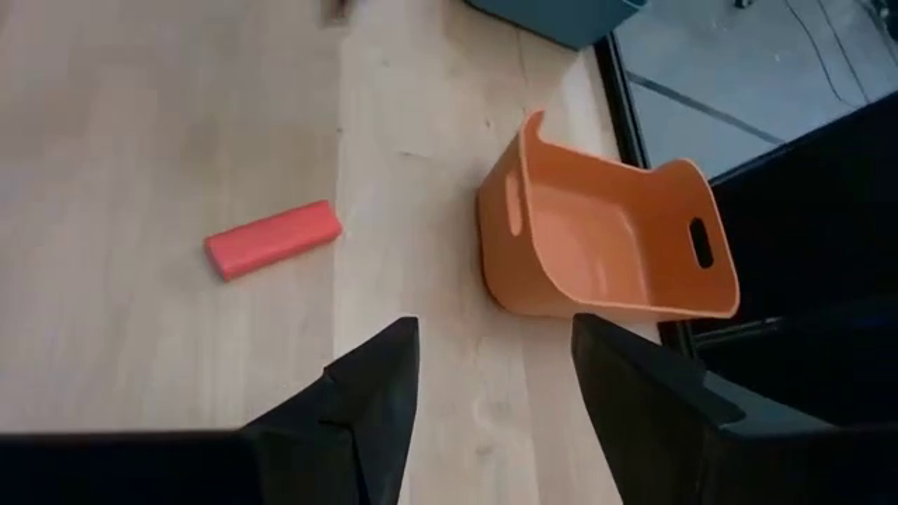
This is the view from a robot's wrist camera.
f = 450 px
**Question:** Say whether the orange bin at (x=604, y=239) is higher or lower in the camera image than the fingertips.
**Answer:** higher

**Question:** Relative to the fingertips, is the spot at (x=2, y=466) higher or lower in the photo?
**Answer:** lower

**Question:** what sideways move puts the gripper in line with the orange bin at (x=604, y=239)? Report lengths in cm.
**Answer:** 13.0 centimetres to the right

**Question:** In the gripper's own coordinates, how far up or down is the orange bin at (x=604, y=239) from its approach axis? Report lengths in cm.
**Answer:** 7.9 centimetres down

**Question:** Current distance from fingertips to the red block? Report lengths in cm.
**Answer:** 19.4 centimetres

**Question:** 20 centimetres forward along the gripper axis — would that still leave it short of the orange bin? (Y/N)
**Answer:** Y

